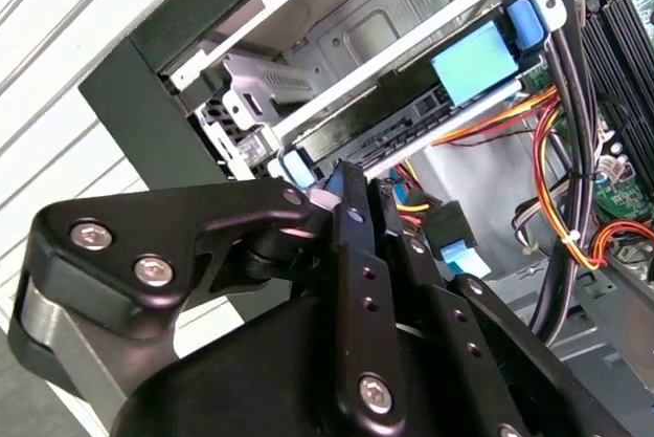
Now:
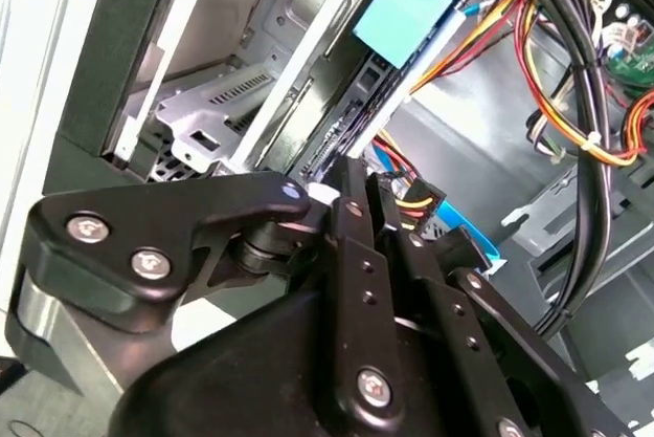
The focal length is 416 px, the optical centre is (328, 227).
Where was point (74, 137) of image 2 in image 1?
[143, 48]
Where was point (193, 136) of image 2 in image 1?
[244, 95]
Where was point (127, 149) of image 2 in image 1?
[184, 79]
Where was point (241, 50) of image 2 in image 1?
[289, 53]
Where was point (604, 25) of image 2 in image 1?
[601, 152]
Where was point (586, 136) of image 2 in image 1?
[568, 232]
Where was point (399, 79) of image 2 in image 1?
[448, 116]
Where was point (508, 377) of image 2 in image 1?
on the gripper
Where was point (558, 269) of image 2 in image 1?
hidden
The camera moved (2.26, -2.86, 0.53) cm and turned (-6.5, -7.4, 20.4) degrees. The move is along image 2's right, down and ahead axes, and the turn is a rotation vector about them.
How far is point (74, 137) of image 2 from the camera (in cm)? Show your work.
Same point in image 1: (143, 48)
Lens distortion: small
With the camera's turn undone = (143, 48) rotated by (6.5, 7.4, -20.4) degrees = (139, 70)
Shift in y = 70 - 137 = -67 px
Pixels from centre = 70 - 227 = -157 px
Depth = (focal length × move down - pixels from centre × move ahead) / shift = (416 × (-2.86) - (-157) × 0.53) / (-67) = (-1189.76 - (-83.21)) / (-67) = -1106.55 / (-67) = 16.5 cm
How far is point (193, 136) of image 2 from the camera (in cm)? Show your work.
Same point in image 1: (244, 95)
Lens distortion: small
With the camera's turn undone = (244, 95) rotated by (6.5, 7.4, -20.4) degrees = (246, 75)
Shift in y = 75 - 136 = -61 px
Pixels from centre = 75 - 227 = -152 px
Depth = (focal length × move down - pixels from centre × move ahead) / shift = (416 × (-2.86) - (-152) × 0.53) / (-61) = (-1189.76 - (-80.56)) / (-61) = -1109.2 / (-61) = 18.2 cm
